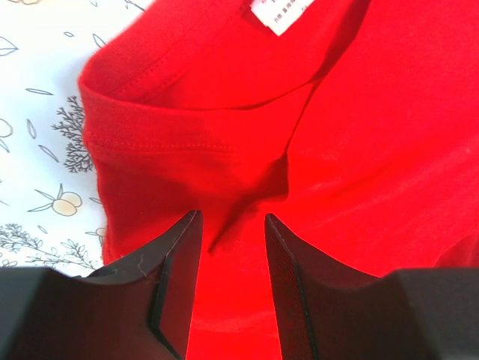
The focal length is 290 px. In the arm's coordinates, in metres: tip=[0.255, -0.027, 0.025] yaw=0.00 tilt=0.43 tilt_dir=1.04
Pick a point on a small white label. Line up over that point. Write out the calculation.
Small white label: at (278, 14)
Where the gripper would land: (227, 208)
Error right in the image ≈ 0.014 m
Error up in the image ≈ 0.090 m
Image right, in the arm's axes = (cos(yaw), sin(yaw)) = (cos(0.00), sin(0.00)) = (1.000, 0.000)
Image up, in the arm's axes = (-sin(yaw), cos(yaw)) = (0.000, 1.000)
Move = error right · image right + error up · image up = 0.014 · (1.000, 0.000) + 0.090 · (0.000, 1.000) = (0.014, 0.090) m
Target = tip + move = (0.255, -0.027) + (0.014, 0.090) = (0.269, 0.063) m
Length of the move = √(0.014² + 0.090²) = 0.091 m
Lined up before the move (within 0.02 m)? 0.091 ≥ 0.02, so no
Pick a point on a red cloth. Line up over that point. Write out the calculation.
Red cloth: at (337, 125)
Where the gripper would land: (227, 208)
Error right in the image ≈ 0.053 m
Error up in the image ≈ 0.043 m
Image right, in the arm's axes = (cos(yaw), sin(yaw)) = (cos(0.00), sin(0.00)) = (1.000, 0.000)
Image up, in the arm's axes = (-sin(yaw), cos(yaw)) = (0.000, 1.000)
Move = error right · image right + error up · image up = 0.053 · (1.000, 0.000) + 0.043 · (0.000, 1.000) = (0.053, 0.043) m
Target = tip + move = (0.255, -0.027) + (0.053, 0.043) = (0.308, 0.016) m
Length of the move = √(0.053² + 0.043²) = 0.068 m
Lined up before the move (within 0.02 m)? 0.068 ≥ 0.02, so no
